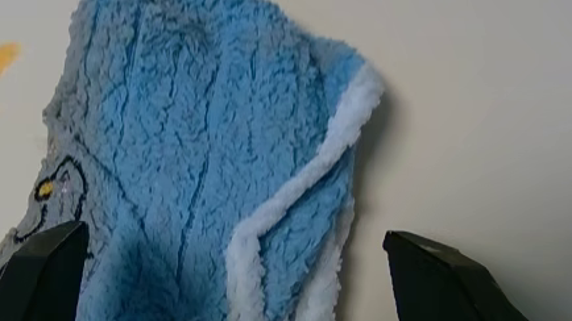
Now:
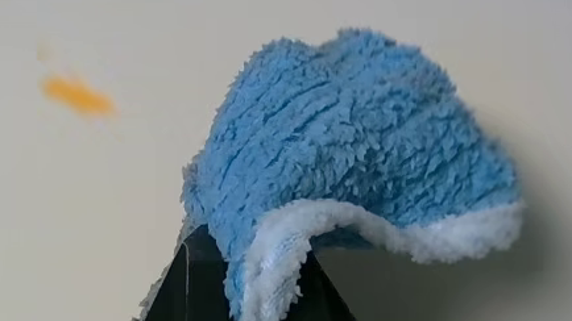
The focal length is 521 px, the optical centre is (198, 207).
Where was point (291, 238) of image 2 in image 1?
moved
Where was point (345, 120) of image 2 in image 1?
moved
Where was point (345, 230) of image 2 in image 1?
on the gripper
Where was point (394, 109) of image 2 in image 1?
moved
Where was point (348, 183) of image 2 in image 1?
moved
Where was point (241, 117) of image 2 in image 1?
moved
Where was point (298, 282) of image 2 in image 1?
on the gripper
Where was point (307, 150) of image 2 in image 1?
moved
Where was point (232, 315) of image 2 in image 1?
on the gripper
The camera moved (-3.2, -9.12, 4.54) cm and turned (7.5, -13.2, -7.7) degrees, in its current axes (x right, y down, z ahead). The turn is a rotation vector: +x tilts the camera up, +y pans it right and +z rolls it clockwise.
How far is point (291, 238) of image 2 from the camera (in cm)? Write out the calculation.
Same point in image 1: it moved, so can't triangulate
Estimated depth ≈ 8.9 cm
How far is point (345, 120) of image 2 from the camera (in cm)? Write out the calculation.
Same point in image 1: it moved, so can't triangulate
Estimated depth ≈ 9.9 cm
